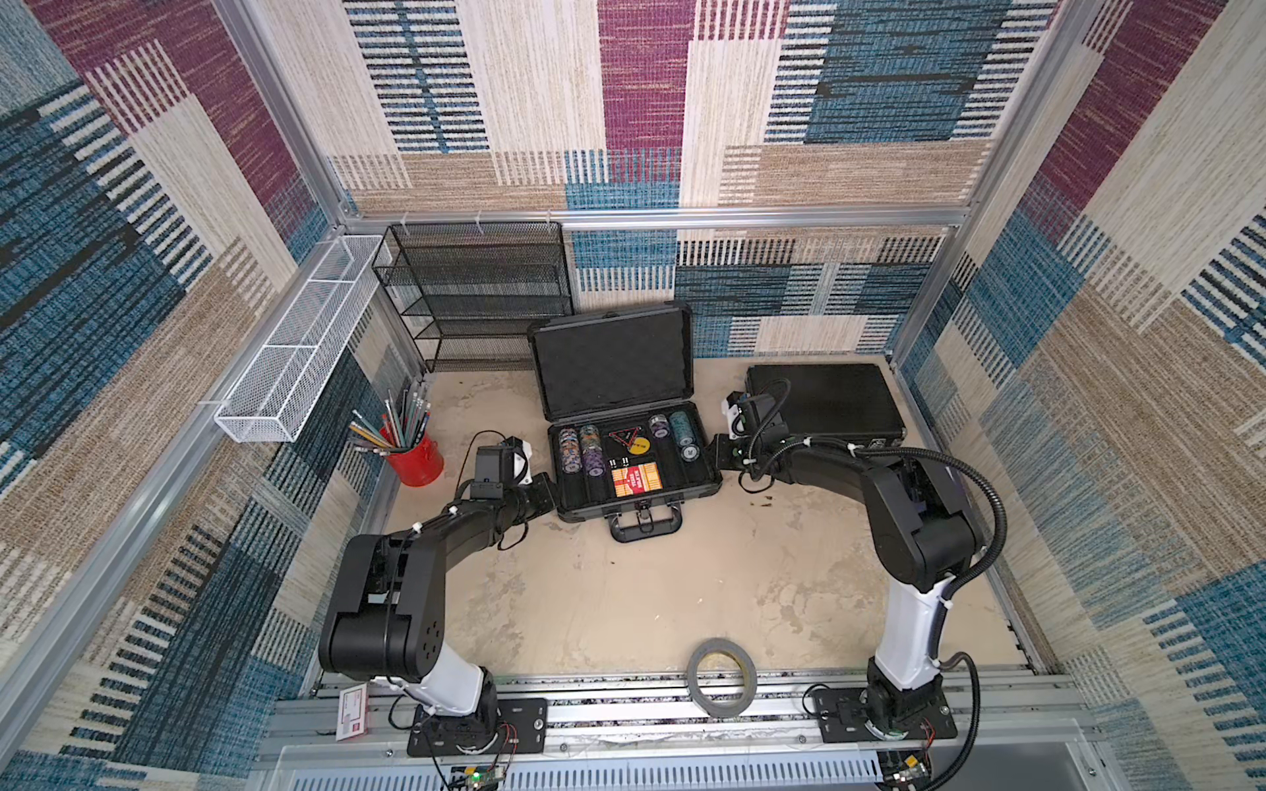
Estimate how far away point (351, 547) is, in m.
0.487
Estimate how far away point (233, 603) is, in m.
0.699
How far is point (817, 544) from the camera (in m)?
0.934
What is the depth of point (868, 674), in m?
0.699
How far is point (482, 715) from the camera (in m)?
0.660
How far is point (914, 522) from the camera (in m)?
0.534
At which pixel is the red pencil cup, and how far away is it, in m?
(425, 459), 0.966 m
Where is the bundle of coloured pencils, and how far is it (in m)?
(403, 424), 0.981 m
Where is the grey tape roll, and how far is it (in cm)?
(713, 707), 74.1 cm
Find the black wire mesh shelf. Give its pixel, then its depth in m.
(440, 270), 1.062 m
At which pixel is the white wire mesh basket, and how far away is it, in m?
(273, 400), 0.714 m
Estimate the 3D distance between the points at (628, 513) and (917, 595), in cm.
52.4
